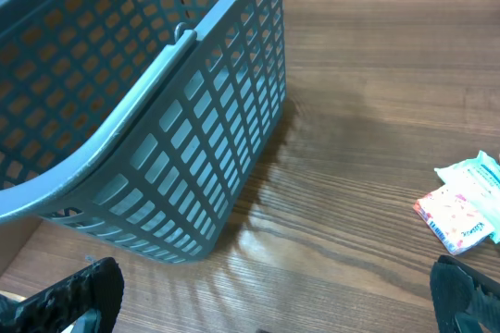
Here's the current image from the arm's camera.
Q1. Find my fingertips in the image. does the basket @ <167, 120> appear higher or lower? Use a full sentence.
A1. The basket @ <167, 120> is higher in the image.

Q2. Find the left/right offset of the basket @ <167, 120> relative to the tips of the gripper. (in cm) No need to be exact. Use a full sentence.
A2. The left-right offset of the basket @ <167, 120> with respect to the end effector is 9 cm to the left.

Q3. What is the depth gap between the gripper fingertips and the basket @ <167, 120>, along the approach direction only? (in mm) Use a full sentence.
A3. The along-axis distance from the fingertips to the basket @ <167, 120> works out to 153 mm.

